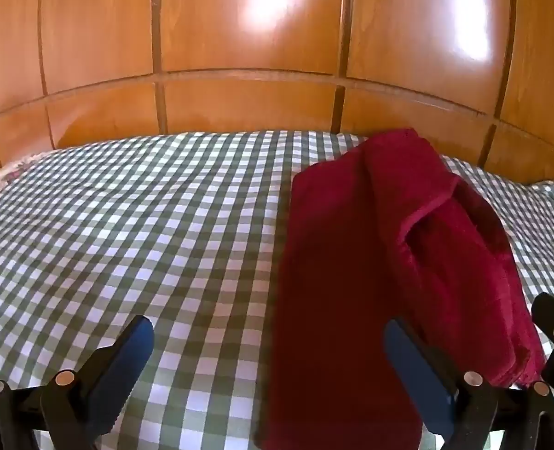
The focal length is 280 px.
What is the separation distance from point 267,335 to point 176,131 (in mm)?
579

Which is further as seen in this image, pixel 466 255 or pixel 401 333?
pixel 466 255

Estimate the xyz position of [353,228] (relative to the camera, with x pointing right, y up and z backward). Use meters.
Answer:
(0.080, -0.004, -0.290)

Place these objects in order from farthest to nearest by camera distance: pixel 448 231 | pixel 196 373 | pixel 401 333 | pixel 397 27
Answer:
pixel 397 27
pixel 448 231
pixel 196 373
pixel 401 333

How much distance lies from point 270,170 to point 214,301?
0.262m

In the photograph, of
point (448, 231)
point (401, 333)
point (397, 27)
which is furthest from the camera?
point (397, 27)

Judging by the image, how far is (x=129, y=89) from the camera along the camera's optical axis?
570 millimetres

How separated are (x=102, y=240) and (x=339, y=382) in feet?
0.951

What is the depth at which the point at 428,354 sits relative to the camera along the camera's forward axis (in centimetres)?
7.5

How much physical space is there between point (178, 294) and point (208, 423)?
0.393ft

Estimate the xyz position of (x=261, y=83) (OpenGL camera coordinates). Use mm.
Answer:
(-33, 306, -557)

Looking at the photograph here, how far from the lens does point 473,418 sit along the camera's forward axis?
0.045 meters

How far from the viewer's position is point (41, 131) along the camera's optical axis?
0.626 meters

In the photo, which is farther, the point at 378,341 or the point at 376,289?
the point at 376,289

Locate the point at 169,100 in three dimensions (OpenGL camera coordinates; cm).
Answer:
(-25.1, 29.6, -59.0)

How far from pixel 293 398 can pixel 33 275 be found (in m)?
0.301

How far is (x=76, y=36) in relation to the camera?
46.7 centimetres

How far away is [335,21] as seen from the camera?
454 millimetres

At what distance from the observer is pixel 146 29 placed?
47.8 centimetres

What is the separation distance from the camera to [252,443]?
0.459ft

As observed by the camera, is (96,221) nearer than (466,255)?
No

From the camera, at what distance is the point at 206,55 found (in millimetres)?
524

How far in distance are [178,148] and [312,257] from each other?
14.44 inches
